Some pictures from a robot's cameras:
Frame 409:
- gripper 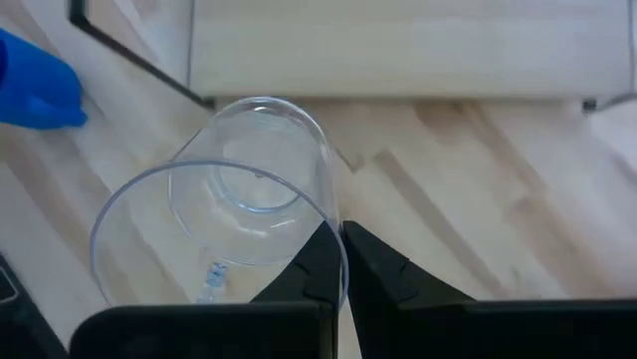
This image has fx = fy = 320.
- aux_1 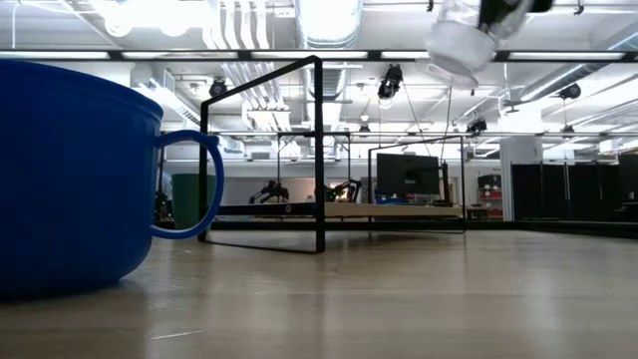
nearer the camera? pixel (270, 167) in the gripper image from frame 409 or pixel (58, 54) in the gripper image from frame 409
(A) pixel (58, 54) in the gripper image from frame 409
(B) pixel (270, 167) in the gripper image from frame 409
(B)
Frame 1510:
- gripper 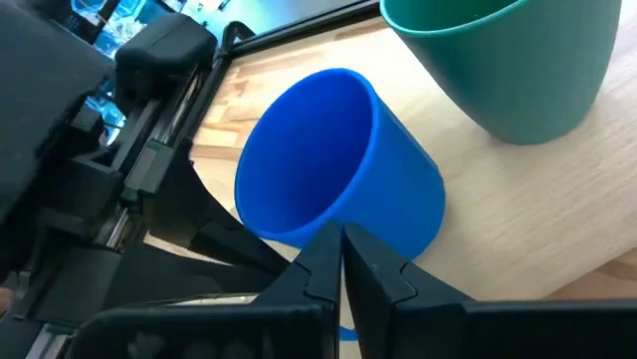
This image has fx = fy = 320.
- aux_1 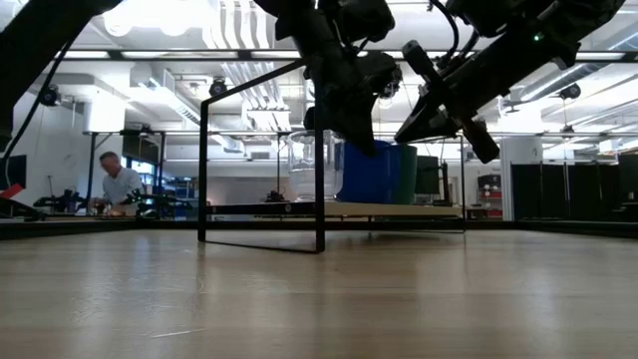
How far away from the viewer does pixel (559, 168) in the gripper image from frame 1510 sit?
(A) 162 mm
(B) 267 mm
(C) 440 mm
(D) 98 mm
(A)
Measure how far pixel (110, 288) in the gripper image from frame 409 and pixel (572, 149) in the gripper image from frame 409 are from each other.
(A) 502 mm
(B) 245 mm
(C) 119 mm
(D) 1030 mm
(A)
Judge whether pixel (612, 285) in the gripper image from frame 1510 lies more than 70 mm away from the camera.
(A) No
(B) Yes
(B)
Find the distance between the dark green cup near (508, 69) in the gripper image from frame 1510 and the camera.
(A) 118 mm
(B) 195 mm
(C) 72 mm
(A)
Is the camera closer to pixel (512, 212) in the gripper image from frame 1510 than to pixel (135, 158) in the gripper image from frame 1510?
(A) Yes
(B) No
(B)
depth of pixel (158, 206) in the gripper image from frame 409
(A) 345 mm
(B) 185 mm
(A)
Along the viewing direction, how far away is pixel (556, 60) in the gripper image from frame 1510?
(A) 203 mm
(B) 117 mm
(B)
